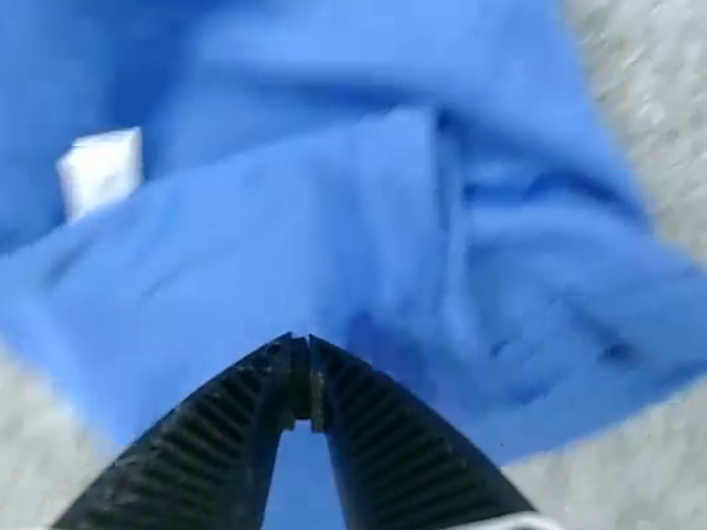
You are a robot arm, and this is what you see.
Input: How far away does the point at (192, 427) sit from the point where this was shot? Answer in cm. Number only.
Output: 10.1
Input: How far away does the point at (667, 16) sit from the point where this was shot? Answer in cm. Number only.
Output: 14.2
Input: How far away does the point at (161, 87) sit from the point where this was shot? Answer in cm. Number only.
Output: 15.1
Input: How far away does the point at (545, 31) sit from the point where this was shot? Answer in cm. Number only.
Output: 14.2
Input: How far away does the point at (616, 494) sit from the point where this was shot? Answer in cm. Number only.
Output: 19.9
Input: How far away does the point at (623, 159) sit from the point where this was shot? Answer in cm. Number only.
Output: 15.4
